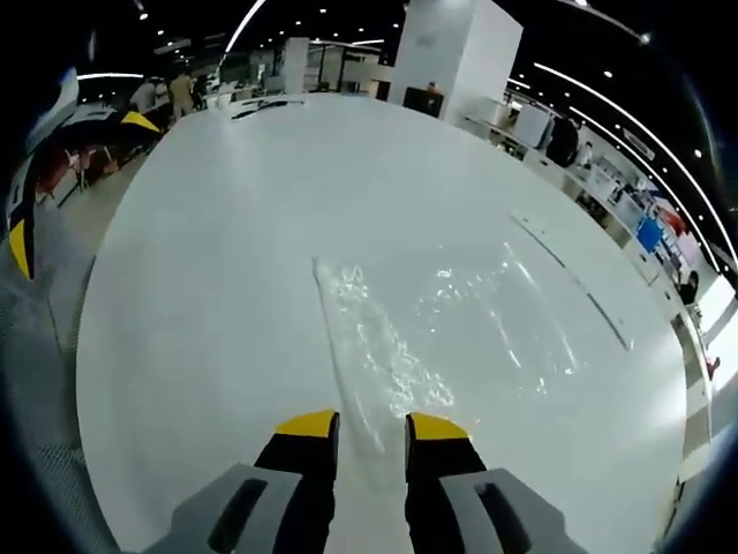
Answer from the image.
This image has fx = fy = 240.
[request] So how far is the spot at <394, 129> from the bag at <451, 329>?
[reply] Around 0.631 m.
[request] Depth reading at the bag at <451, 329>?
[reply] Around 0.177 m.
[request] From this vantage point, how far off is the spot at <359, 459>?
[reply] Around 0.112 m.
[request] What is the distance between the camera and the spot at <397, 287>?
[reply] Around 0.194 m.
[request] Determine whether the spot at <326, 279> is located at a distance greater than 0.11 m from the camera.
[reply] Yes.
